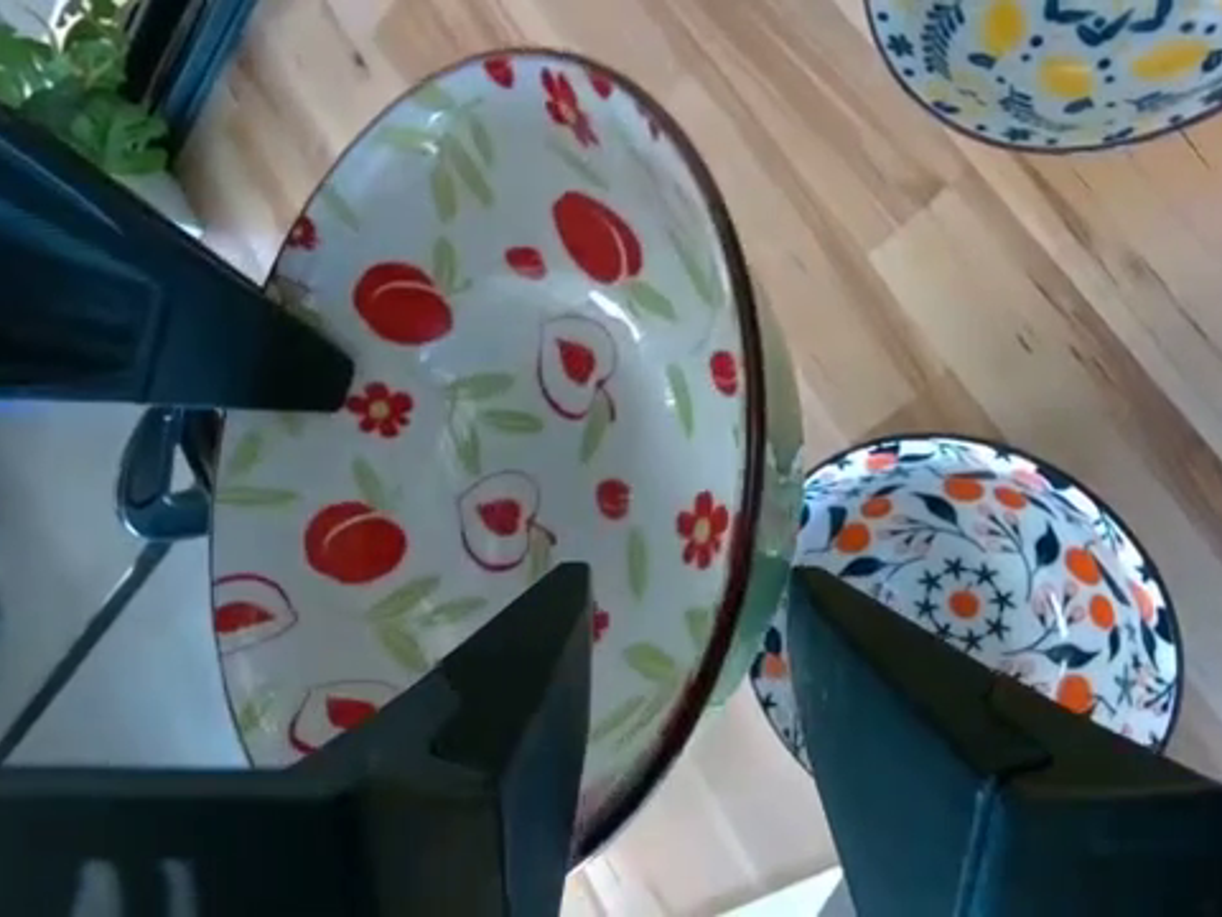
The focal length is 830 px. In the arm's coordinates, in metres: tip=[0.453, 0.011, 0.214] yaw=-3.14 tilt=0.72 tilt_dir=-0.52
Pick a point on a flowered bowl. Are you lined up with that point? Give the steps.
Flowered bowl: at (1050, 75)
Spot straight below the gripper: (1022, 520)
Gap right in the image ≈ 0.009 m
Gap up in the image ≈ 0.131 m
Image right, in the arm's axes = (cos(yaw), sin(yaw)) = (cos(-3.14), sin(-3.14)) = (-1.000, -0.002)
Image up, in the arm's axes = (-sin(yaw), cos(yaw)) = (0.002, -1.000)
Move = gap right · image right + gap up · image up = 0.009 · (-1.000, -0.002) + 0.131 · (0.002, -1.000) = (-0.009, -0.131) m
Target = tip + move = (0.453, 0.011) + (-0.009, -0.131) = (0.444, -0.120) m
Distance to move = √((-0.009)² + (-0.131)²) = 0.131 m
Lined up (within 0.02 m)? 0.131 ≥ 0.02, so no
